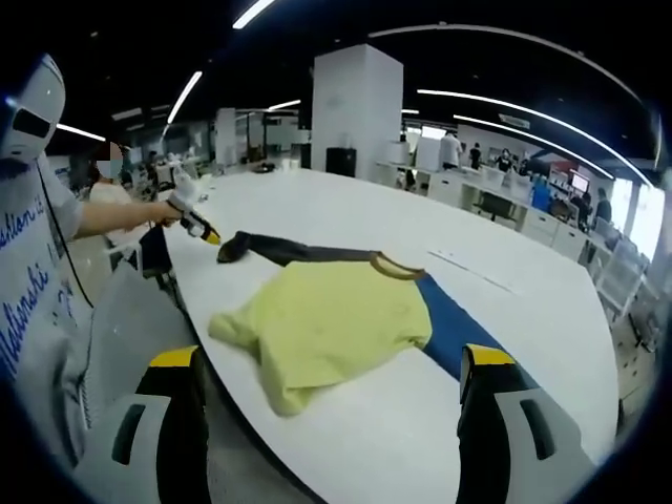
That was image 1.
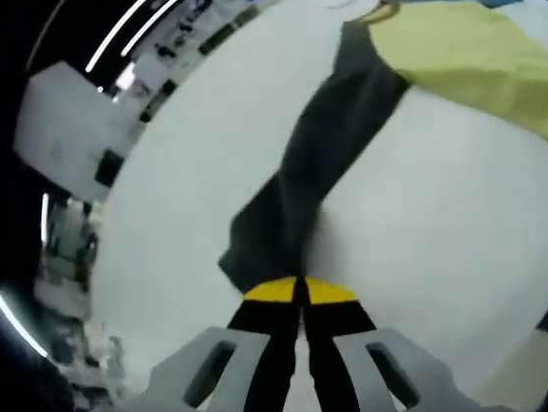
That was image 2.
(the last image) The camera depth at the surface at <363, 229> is 14 cm.
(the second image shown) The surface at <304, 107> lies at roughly 23 cm from the camera.
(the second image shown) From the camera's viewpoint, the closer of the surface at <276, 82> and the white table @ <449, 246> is the white table @ <449, 246>.
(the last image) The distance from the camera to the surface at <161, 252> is 31 cm.
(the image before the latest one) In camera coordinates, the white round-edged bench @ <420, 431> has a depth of 19 cm.
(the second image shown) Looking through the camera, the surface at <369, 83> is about 18 cm away.
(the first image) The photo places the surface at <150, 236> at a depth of 88 cm.
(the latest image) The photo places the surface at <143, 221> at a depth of 40 cm.
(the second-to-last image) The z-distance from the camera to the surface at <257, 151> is 518 cm.
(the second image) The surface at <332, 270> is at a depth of 15 cm.
